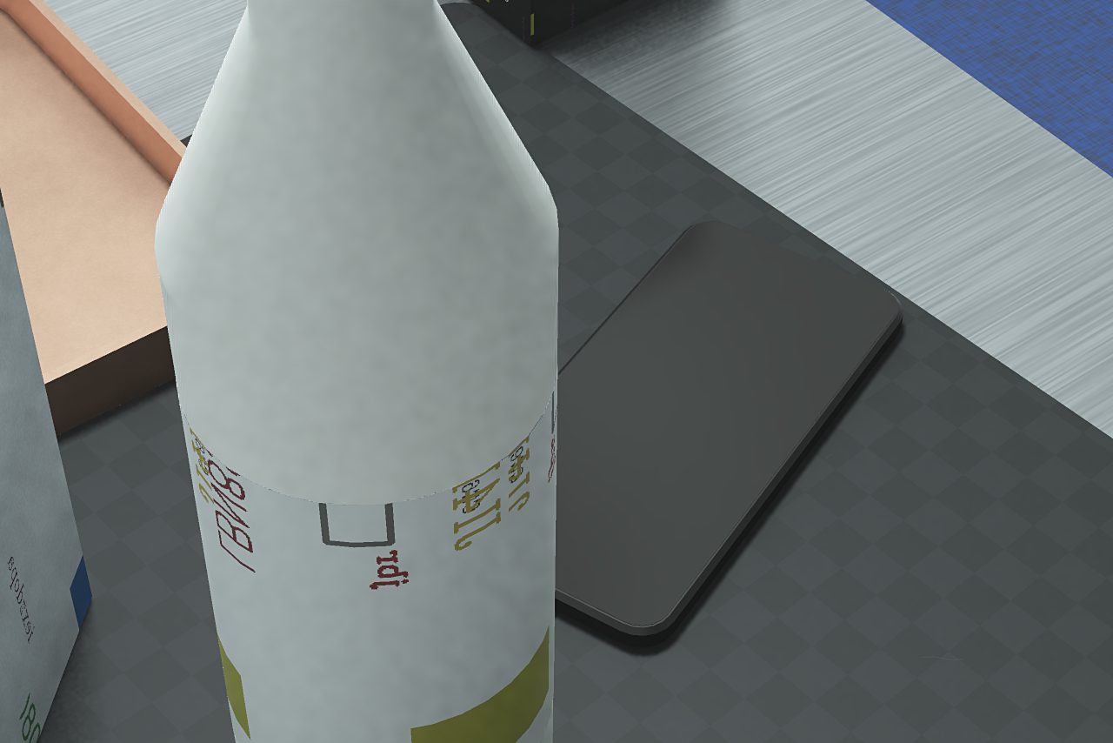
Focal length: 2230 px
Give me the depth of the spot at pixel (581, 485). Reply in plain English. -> The estimated depth of the spot at pixel (581, 485) from the camera is 0.612 m.
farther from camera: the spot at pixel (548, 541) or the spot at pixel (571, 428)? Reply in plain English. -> Out of the spot at pixel (548, 541) and the spot at pixel (571, 428), the one further from the camera is the spot at pixel (571, 428).
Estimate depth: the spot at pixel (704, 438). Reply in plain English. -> From where the picture was taken, the spot at pixel (704, 438) is about 0.624 m away.
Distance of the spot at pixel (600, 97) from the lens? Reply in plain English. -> The distance from the camera to the spot at pixel (600, 97) is 0.743 m.
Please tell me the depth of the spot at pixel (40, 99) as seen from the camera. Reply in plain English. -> The range from the camera to the spot at pixel (40, 99) is 0.735 m.
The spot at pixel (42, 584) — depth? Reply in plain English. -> Along the camera's viewing axis, the spot at pixel (42, 584) is 0.550 m out.
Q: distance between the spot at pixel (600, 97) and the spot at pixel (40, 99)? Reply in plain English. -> The spot at pixel (40, 99) lies at a distance from the spot at pixel (600, 97) of about 0.185 m.
